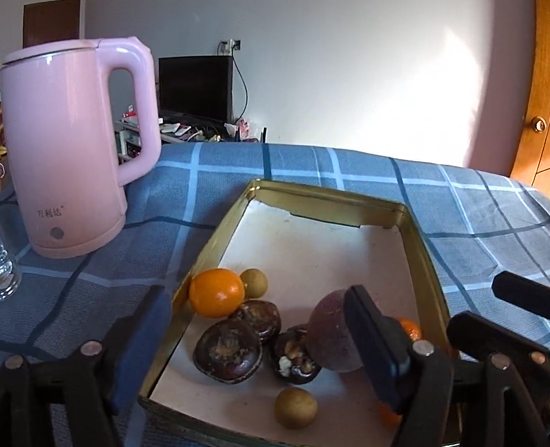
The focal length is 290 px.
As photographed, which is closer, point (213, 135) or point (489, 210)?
point (489, 210)

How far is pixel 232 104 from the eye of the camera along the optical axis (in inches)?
66.36

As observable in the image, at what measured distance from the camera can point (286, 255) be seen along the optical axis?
30.2cm

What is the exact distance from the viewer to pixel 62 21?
2417 millimetres

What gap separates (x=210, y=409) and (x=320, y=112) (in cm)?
155.0

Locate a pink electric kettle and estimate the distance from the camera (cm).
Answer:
[74,155], 23.2 cm

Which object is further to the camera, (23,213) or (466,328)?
(23,213)

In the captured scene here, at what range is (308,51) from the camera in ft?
4.51

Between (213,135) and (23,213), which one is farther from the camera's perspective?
(213,135)

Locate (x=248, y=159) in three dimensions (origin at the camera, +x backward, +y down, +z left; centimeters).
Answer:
(-41.5, -9.3, 3.8)

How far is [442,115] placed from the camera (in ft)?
3.66

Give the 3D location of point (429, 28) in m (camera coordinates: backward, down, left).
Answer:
(-0.959, -0.869, -0.722)

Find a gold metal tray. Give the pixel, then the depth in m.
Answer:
(414, 245), 0.287 m

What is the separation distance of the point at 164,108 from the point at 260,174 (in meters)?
2.01

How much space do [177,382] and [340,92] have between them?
4.918 feet

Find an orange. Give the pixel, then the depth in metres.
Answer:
[216, 292], 0.193 metres

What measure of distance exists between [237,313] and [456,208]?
0.40m

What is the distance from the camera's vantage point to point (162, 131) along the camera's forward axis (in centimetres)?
188.4

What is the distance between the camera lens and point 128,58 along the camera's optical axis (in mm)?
234

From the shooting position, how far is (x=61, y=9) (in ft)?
7.55

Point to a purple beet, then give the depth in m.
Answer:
(331, 332), 0.151 m
